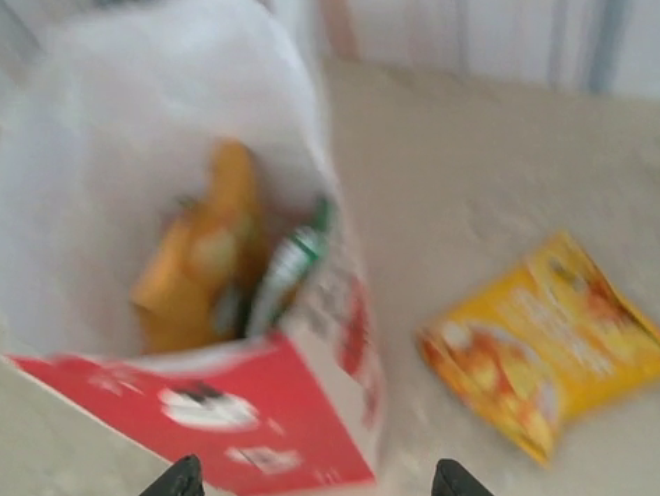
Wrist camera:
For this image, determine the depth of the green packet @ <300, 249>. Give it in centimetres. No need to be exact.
About 30 cm.
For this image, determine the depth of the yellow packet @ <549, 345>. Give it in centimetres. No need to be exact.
About 39 cm.
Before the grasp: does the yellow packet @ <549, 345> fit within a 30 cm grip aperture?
Yes
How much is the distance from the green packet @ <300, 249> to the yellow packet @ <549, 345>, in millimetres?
Around 204 mm.
